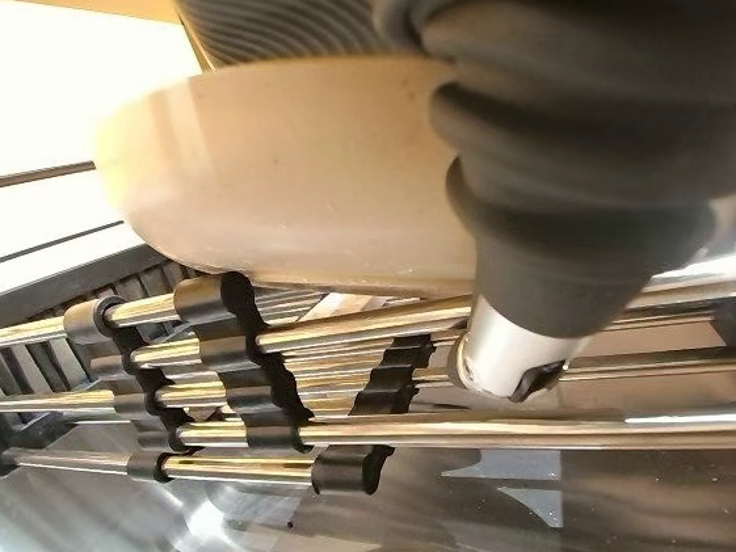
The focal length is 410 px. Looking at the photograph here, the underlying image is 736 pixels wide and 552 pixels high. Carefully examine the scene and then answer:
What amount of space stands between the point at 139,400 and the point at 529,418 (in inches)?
5.22

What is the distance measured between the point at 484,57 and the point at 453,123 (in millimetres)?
10

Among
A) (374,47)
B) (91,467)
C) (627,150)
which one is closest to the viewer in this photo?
(627,150)

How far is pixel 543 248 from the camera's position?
61 mm

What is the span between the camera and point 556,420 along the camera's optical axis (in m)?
0.102

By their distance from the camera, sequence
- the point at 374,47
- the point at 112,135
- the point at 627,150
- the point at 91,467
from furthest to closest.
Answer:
the point at 91,467
the point at 112,135
the point at 374,47
the point at 627,150

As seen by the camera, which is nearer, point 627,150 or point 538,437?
point 627,150

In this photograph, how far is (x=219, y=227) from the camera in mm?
99

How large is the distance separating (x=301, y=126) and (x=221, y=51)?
0.021 meters

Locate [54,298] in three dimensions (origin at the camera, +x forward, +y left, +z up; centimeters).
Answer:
(27.8, 20.5, -1.5)

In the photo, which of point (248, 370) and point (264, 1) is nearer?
point (264, 1)

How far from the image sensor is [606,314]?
0.071 m

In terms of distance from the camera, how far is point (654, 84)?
0.148 feet

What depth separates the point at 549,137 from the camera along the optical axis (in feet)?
0.171

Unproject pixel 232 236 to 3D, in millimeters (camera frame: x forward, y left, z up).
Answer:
(101, 32, 9)

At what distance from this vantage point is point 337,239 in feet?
0.303

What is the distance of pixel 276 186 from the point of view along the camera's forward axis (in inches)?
3.43

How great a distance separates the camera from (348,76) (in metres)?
0.073

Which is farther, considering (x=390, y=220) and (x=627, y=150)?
(x=390, y=220)

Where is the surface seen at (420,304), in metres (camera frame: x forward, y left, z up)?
(0.105, -0.014, -0.007)

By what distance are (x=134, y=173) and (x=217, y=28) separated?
4.2cm

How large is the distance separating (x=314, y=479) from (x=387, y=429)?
1.18 inches

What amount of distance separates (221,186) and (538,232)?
66 mm
